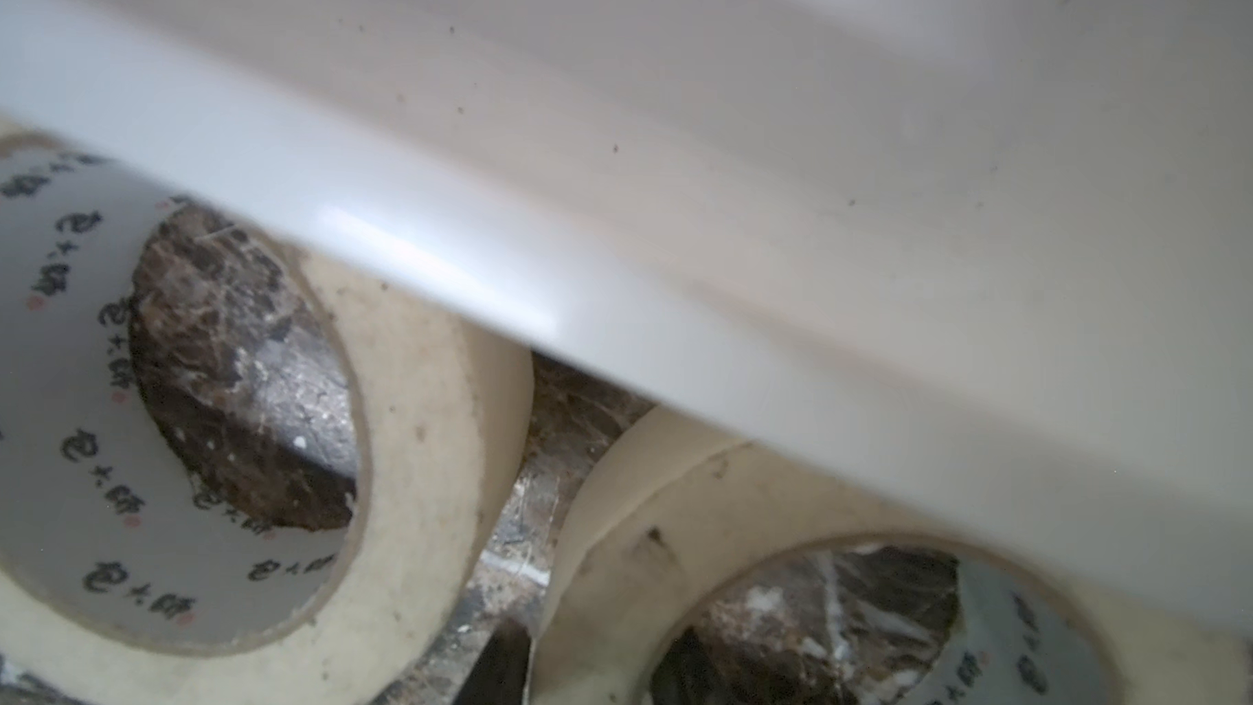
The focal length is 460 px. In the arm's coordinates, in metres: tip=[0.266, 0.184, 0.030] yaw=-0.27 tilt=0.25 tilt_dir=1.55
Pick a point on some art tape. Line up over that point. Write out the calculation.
Art tape: pixel (1076, 694)
Going straight down, the gripper lands at: (594, 644)
Gap right in the picture: about 0.084 m
Gap up in the picture: about 0.005 m (measured in the arm's xy plane; from this camera angle, the point appears below the landing spot)
Picture right, in the arm's axes = (cos(yaw), sin(yaw)) = (cos(-0.27), sin(-0.27)) = (0.964, -0.267)
Picture up, in the arm's axes = (-sin(yaw), cos(yaw)) = (0.267, 0.964)
Move = gap right * picture right + gap up * picture up = 0.084 * (0.964, -0.267) + 0.005 * (0.267, 0.964) = (0.082, -0.018) m
New position = tip + move = (0.266, 0.184) + (0.082, -0.018) = (0.348, 0.166) m
Distance to move = sqrt(0.082^2 + (-0.018)^2) = 0.084 m
Already lined up (within 0.02 m)? 0.084 >= 0.02, so no
